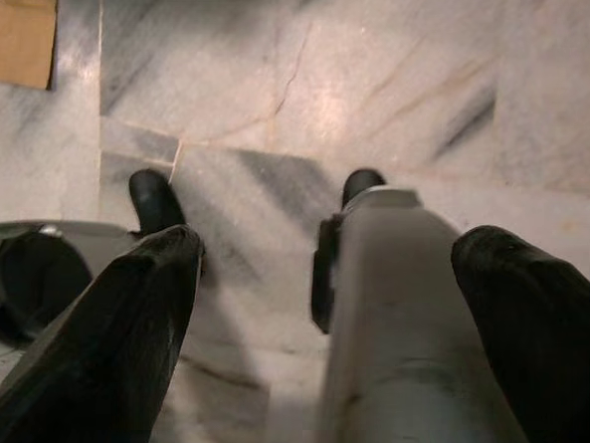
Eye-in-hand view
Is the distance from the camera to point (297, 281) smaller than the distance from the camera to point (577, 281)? Nope
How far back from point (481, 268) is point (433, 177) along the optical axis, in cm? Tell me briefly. Point (433, 177) is farther by 48.4 centimeters.
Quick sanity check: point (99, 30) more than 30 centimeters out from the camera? Yep
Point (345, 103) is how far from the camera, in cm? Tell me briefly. Maybe 56.9 centimeters.
